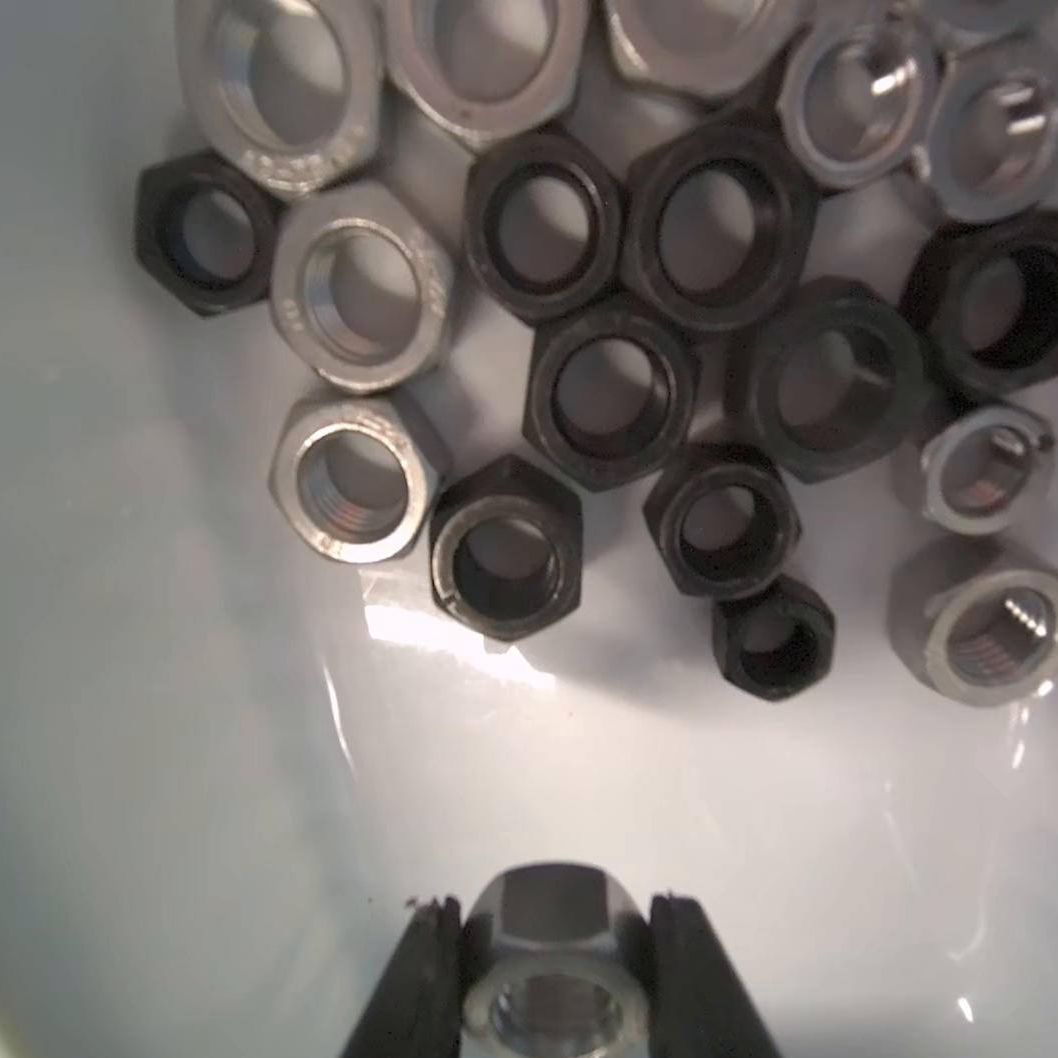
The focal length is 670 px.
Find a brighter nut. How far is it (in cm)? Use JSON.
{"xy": [559, 931], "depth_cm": 8.3}
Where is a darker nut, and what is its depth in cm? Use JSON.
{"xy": [505, 602], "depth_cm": 11.0}
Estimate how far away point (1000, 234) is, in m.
0.091
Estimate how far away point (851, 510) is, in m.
0.111
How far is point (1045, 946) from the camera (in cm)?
14.0
